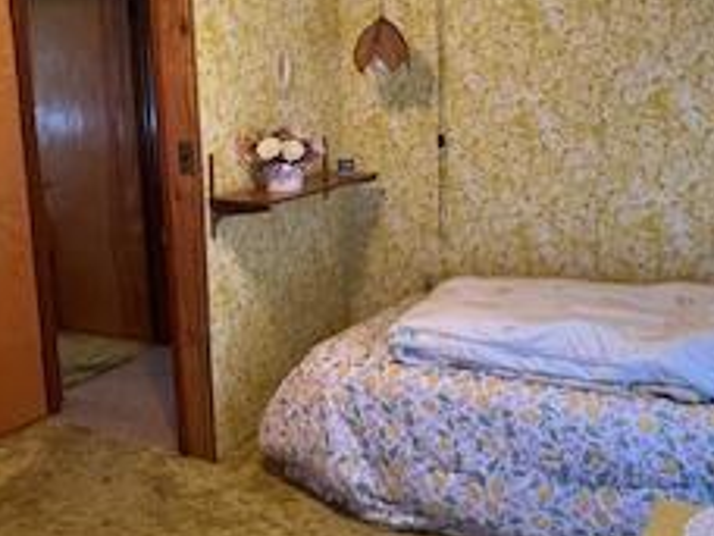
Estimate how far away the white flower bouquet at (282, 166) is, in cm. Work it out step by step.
Endpoints: (240, 153), (325, 153)
Real size ≈ 33.4 cm
Size in pixels = 325 − 240 = 85 px
Focal length ≈ 770 px
Depth = focal length × real size / size in pixels = 770 × 33.4 / 85 = 302.6 cm
